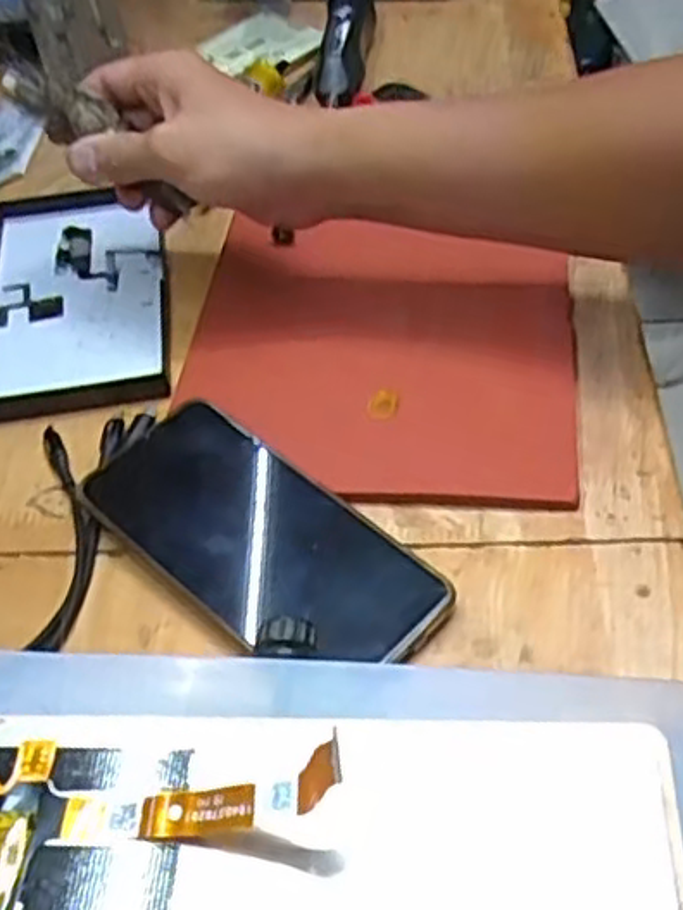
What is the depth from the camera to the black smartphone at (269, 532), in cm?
42.6
